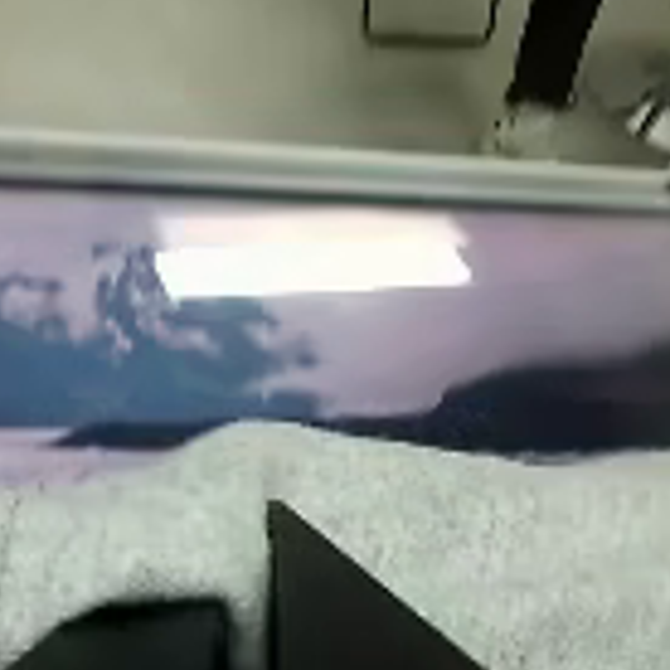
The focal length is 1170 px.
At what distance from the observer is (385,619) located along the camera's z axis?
0.123 m

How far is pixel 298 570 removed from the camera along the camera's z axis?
0.452 ft

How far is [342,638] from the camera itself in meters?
0.120

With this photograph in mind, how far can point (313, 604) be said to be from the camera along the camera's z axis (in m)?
0.130

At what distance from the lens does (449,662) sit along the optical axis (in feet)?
0.369
